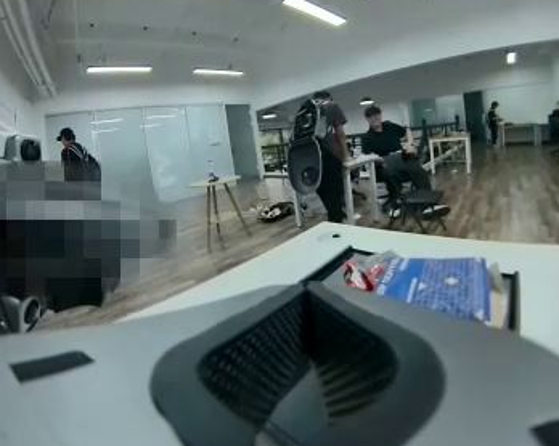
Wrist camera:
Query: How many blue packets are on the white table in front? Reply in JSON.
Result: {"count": 1}
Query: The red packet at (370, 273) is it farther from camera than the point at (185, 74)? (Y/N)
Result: N
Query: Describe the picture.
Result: A wide-angle view from a robot or gripper camera shows a bright room with a wooden floor, white tables, a blue packet nearby and several people in dark clothes in the background.
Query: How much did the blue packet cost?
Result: The photo doesn't show what the blue packet cost, so I can't tell.
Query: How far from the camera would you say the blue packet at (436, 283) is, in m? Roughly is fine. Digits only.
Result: 0.2
